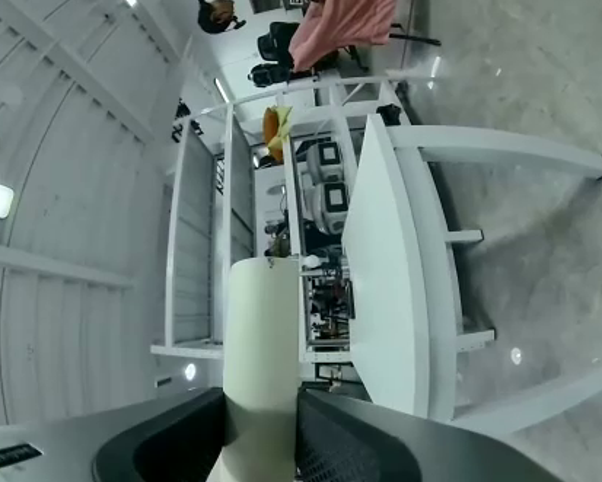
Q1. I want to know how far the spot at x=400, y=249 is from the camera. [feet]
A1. 1.1 ft.

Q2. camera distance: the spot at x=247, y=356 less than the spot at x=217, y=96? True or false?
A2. True.

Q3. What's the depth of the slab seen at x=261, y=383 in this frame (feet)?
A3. 0.3 ft.

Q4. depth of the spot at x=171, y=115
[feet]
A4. 8.5 ft.

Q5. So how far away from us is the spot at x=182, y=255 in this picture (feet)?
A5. 4.6 ft.

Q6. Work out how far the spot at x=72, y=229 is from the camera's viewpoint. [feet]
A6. 4.1 ft.

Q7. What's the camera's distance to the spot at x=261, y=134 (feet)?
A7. 6.7 ft.

